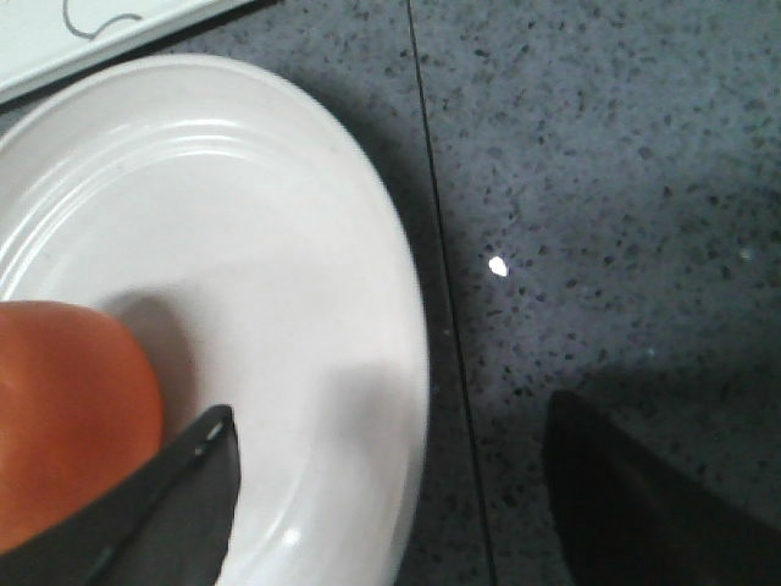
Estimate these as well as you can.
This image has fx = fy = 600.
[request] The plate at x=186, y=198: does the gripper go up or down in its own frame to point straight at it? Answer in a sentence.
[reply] For pointing at the plate at x=186, y=198, the required vertical shift in the tool frame is up.
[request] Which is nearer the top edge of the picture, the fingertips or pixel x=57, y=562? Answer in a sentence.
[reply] The fingertips are closer to the top edge than pixel x=57, y=562.
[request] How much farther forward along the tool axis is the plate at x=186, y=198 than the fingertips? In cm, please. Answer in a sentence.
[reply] Along the tool axis, the plate at x=186, y=198 sits beyond the tool tip by 9.3cm.
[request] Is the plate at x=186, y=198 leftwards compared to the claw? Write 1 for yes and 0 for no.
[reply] 1
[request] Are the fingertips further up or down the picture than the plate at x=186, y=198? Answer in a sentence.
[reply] The fingertips are further down in the picture.
